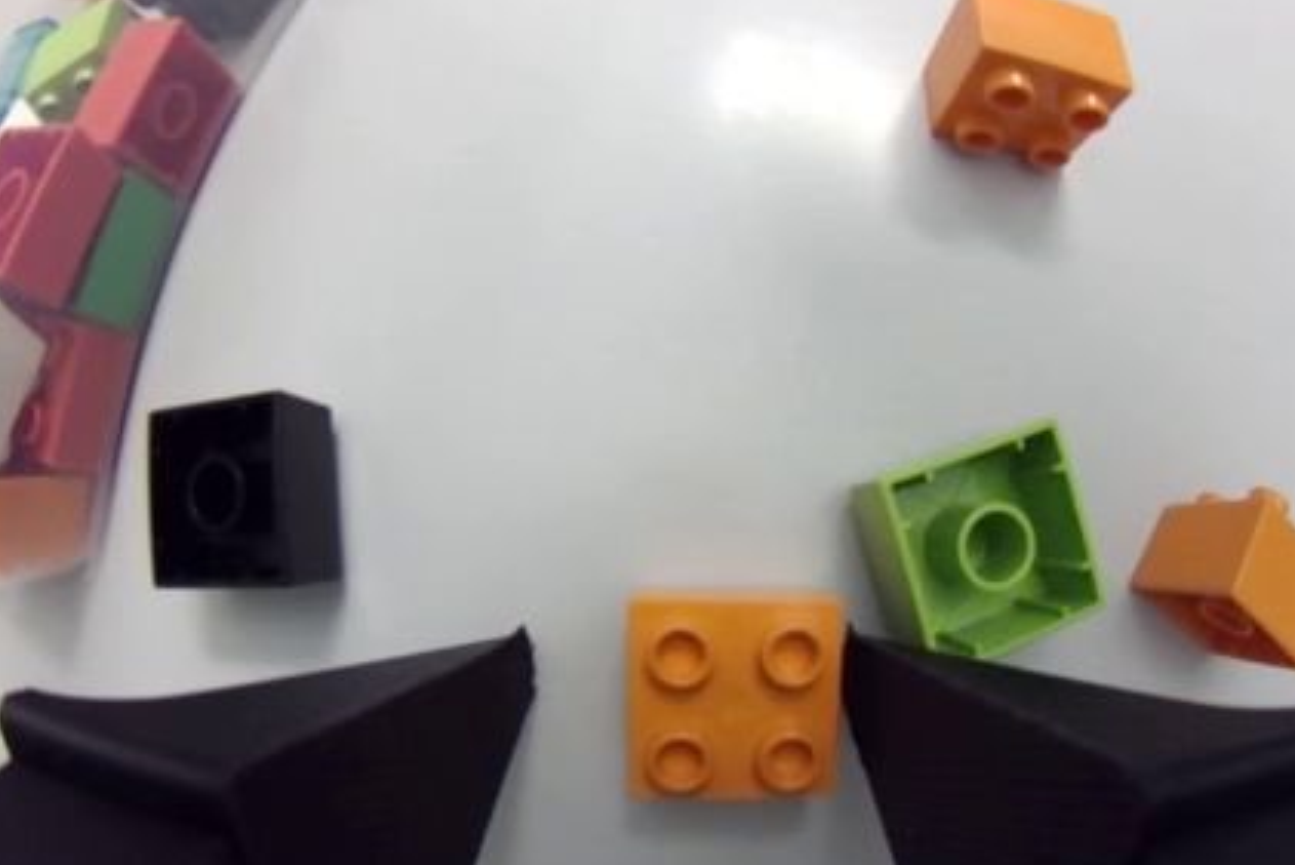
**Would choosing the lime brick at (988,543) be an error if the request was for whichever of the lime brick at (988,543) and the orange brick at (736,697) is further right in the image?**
no

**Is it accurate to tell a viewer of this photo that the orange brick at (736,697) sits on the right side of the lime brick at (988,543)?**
no

